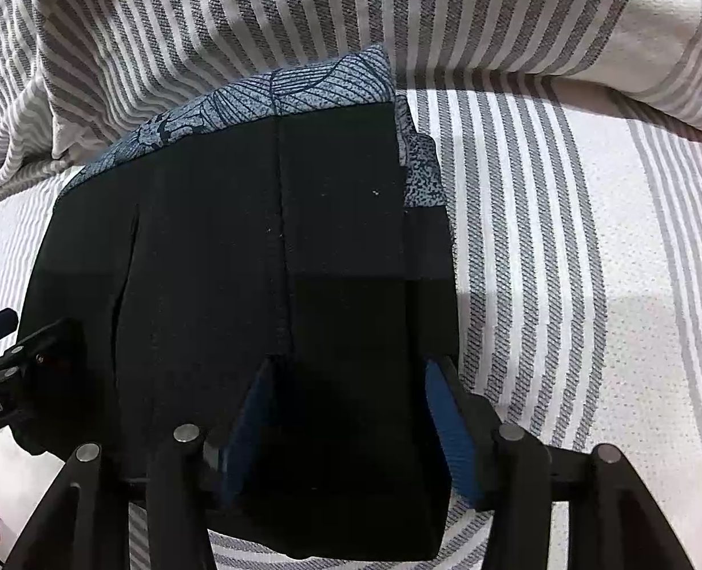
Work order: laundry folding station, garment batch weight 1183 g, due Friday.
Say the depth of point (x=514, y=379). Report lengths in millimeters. 151 millimetres
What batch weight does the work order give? The work order gives a batch weight of 1183 g.
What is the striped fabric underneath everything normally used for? Fabric like that is normally used as bedding, to cover a bed.
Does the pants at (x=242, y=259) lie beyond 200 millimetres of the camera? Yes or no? no
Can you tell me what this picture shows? A folded black cloth item with a blue-grey patterned edge lies on white and grey striped fabric, with dark gripper fingers with blue pads reaching over it.
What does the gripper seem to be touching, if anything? The dark folded cloth item
